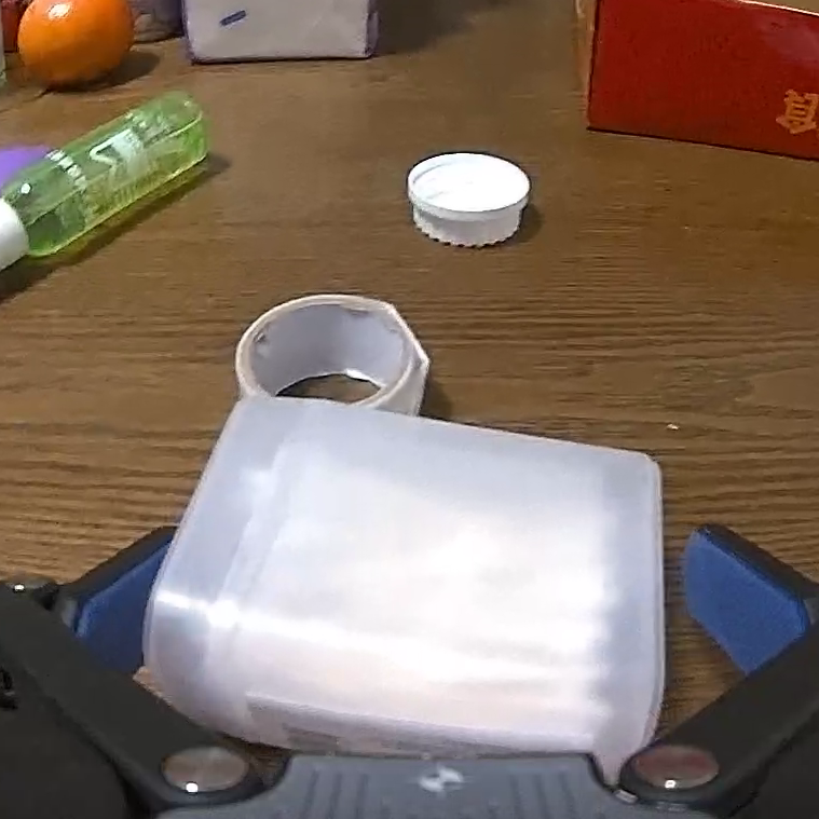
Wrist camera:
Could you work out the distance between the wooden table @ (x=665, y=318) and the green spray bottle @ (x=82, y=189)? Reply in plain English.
Going straight from the wooden table @ (x=665, y=318) to the green spray bottle @ (x=82, y=189) covers 19.9 centimetres.
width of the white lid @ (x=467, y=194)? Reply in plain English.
To fit around the white lid @ (x=467, y=194), the fingers should spread 4.0 centimetres.
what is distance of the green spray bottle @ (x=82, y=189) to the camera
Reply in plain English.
In this image, the depth of the green spray bottle @ (x=82, y=189) is roughly 25.6 centimetres.
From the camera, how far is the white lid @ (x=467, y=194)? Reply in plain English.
Looking through the camera, the white lid @ (x=467, y=194) is about 26.9 centimetres away.
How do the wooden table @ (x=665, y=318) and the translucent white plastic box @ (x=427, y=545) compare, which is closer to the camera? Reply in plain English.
Between the wooden table @ (x=665, y=318) and the translucent white plastic box @ (x=427, y=545), the one closer to the camera is the translucent white plastic box.
